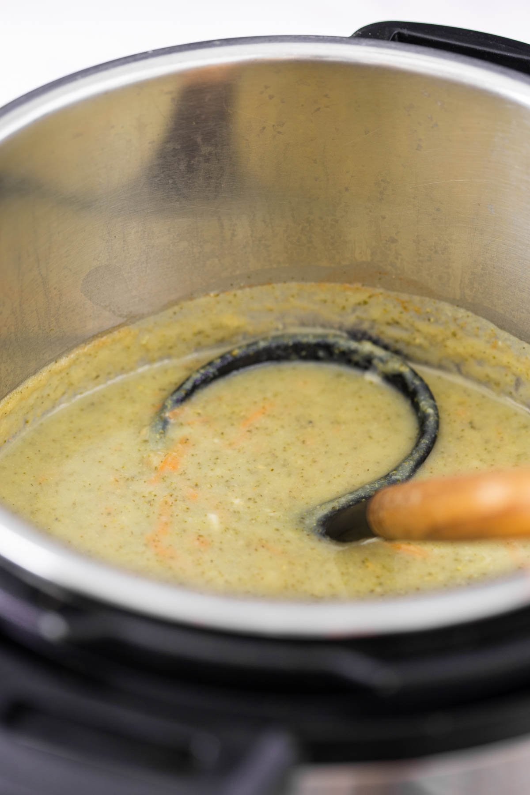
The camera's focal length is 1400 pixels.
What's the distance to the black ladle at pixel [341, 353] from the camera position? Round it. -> Approximately 0.54 meters.
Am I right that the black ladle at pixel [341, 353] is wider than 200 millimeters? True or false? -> false
